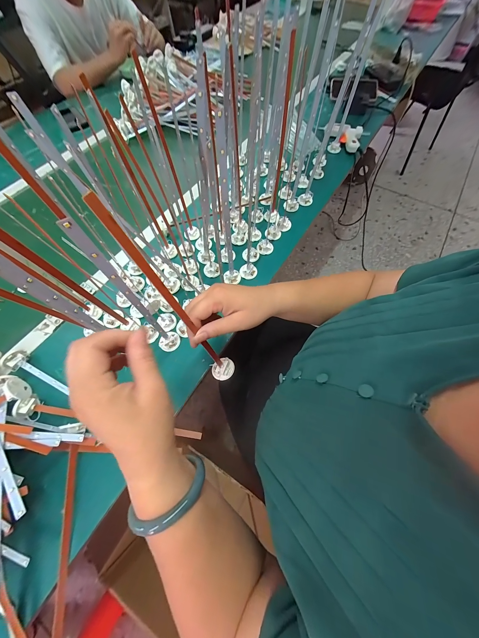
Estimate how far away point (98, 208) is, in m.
0.240
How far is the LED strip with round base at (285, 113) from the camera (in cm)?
41.1
